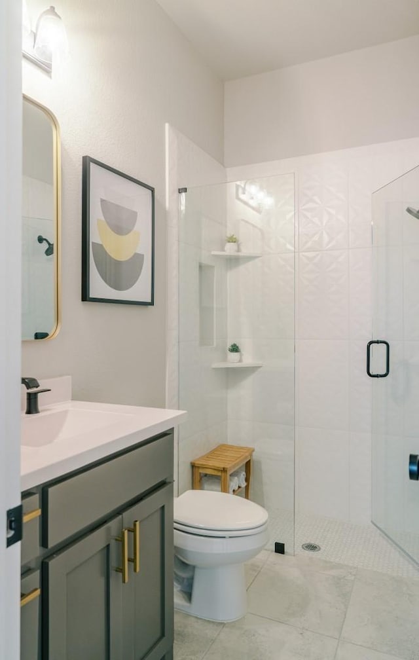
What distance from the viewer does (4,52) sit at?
69cm

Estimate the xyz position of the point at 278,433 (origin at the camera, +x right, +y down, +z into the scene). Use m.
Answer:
(0.37, 0.55, 2.52)

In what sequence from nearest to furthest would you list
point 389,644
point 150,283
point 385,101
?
point 389,644 < point 150,283 < point 385,101

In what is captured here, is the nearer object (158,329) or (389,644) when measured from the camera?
(389,644)

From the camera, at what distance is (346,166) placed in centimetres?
287

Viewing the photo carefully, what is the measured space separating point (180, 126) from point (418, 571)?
2.62m

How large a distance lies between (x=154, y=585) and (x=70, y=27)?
1.96m

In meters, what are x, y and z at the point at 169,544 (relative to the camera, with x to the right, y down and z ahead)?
(-0.13, 0.69, 1.51)

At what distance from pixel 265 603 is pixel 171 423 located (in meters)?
1.11

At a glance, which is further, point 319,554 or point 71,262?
point 319,554

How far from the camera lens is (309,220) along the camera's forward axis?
295 centimetres

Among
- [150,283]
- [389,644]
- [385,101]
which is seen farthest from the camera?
[385,101]

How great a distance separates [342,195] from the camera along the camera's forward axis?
9.43ft

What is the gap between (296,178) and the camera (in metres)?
2.99

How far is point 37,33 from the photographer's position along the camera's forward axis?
1.53m

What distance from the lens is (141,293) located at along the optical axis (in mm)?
2195

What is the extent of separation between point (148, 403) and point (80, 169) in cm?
112

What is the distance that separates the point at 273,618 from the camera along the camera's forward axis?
192cm

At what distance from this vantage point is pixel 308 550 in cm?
251

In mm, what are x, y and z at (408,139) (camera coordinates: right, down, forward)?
(1157, -1111, 2734)

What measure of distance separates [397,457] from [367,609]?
2.53ft

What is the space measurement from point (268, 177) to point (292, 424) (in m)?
1.30

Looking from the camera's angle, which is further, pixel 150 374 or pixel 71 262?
pixel 150 374
